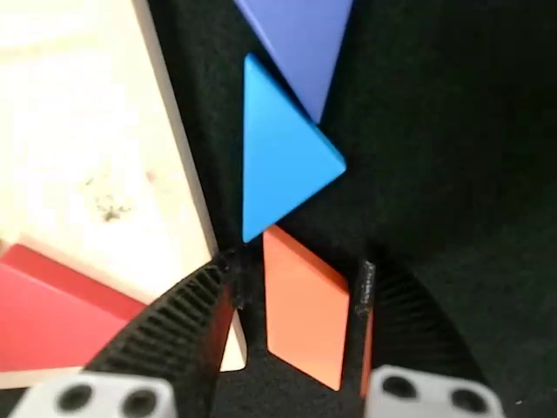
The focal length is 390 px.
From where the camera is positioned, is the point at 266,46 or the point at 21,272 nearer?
the point at 266,46

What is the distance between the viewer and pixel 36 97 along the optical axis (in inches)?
3.67

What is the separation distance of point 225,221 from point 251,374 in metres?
0.071

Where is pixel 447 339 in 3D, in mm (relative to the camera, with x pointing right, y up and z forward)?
(39, -30, 89)

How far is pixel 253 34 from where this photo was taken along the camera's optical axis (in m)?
0.087

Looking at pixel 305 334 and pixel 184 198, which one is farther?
pixel 305 334

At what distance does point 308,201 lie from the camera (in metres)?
0.109

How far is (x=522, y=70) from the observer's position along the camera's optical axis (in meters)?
0.090

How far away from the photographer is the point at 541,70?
0.294 feet

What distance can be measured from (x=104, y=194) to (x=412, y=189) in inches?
3.28

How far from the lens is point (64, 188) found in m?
0.108

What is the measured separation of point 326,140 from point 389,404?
0.184 feet

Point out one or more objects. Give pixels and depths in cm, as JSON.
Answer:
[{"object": "purple triangle", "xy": [300, 35], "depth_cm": 8.0}, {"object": "blue triangle", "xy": [278, 165], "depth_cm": 9.5}, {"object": "orange parallelogram", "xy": [305, 321], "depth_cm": 12.6}]

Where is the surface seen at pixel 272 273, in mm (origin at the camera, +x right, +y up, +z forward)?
(0, -21, 118)

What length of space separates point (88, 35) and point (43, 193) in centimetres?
4.7

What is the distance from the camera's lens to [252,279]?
12.5 centimetres

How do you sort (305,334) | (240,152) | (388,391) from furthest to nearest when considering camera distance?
1. (305,334)
2. (240,152)
3. (388,391)

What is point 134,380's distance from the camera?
0.253 ft
